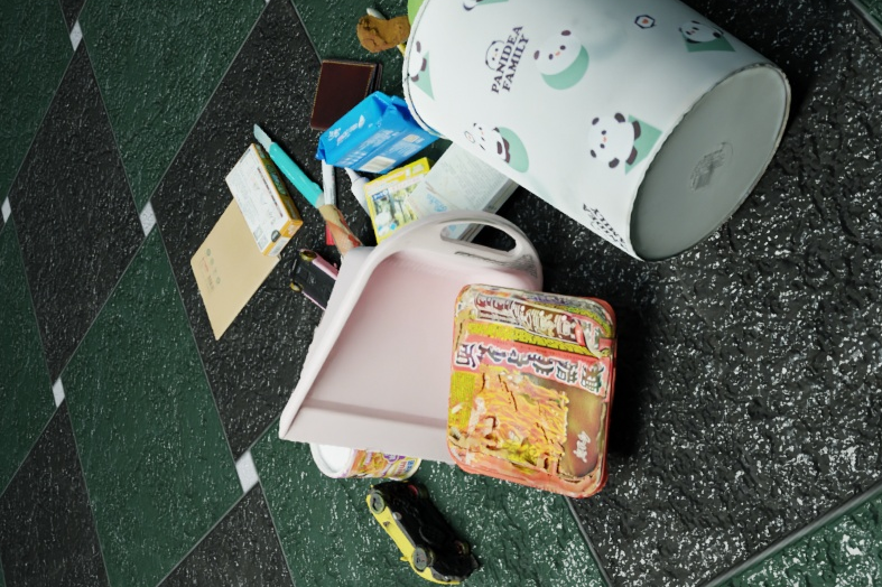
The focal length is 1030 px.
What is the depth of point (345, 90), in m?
1.31
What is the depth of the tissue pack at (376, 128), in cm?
119.2
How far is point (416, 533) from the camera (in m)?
1.11
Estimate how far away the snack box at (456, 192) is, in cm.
108.6
